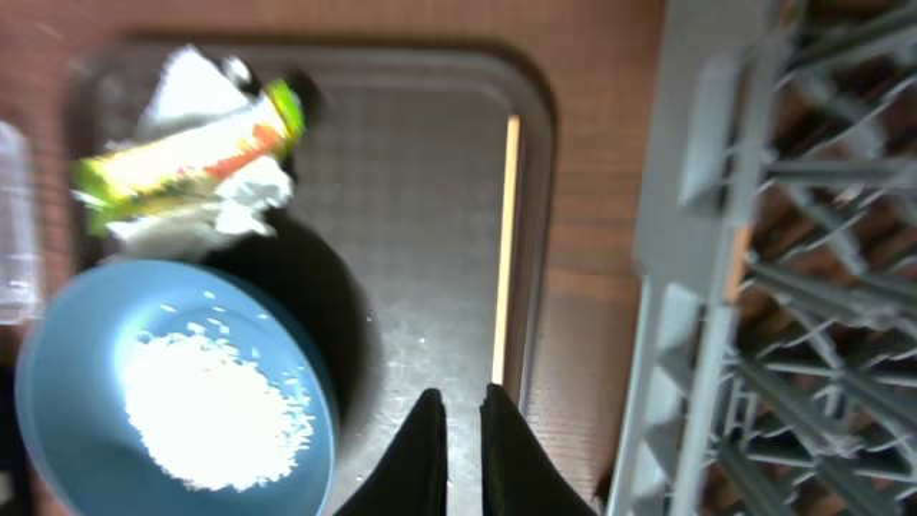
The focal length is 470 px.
<question>What's the distance from the claw tips to the light-blue bowl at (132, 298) in cm? Roughly is fine. Just the number.</question>
<answer>28</answer>
